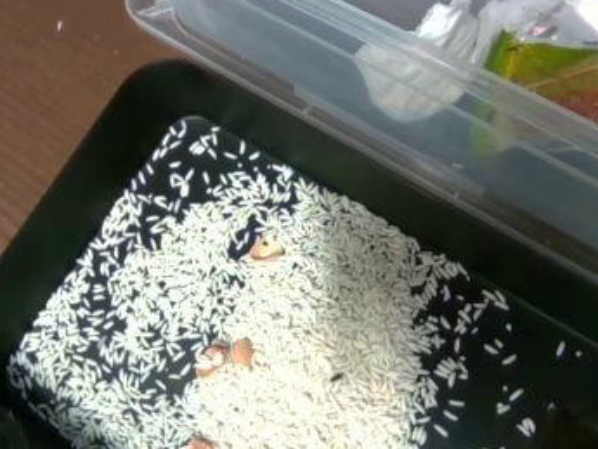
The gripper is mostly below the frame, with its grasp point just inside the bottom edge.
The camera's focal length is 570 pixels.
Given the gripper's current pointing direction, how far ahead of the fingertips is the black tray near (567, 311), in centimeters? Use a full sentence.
Ignoring sideways offset, the black tray near (567, 311) is ahead of the fingertips along the gripper's axis by 13.2 centimeters.

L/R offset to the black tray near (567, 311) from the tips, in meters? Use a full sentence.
Seen from the wrist camera, the black tray near (567, 311) is offset from the fingertips by 0.126 meters right.

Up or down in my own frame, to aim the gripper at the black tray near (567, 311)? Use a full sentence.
To aim directly at the black tray near (567, 311), the end effector must shift, in its own frame, down.

